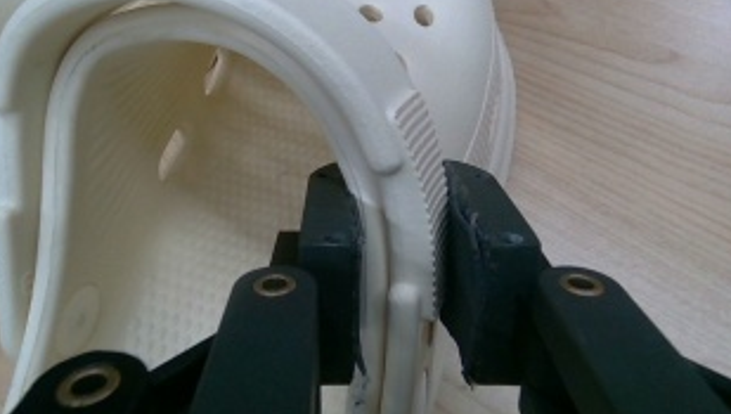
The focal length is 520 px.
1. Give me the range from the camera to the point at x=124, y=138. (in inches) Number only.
4.8
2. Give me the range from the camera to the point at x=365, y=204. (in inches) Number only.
3.3
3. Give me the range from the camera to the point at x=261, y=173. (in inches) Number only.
7.3
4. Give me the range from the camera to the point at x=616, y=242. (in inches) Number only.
6.7
